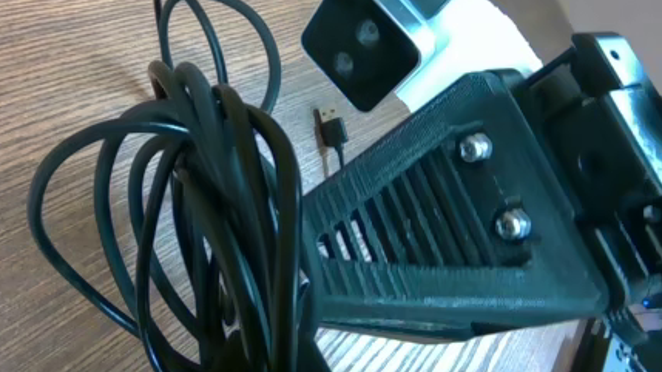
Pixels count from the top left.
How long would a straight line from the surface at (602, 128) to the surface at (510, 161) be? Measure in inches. roughly 0.9 inches
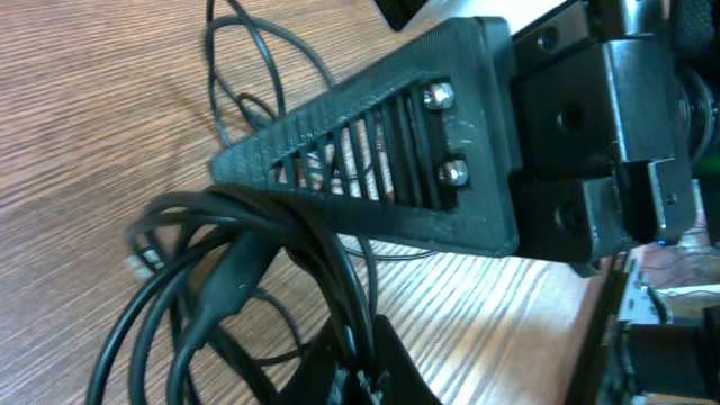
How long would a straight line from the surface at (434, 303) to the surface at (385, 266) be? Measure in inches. roughly 2.0 inches
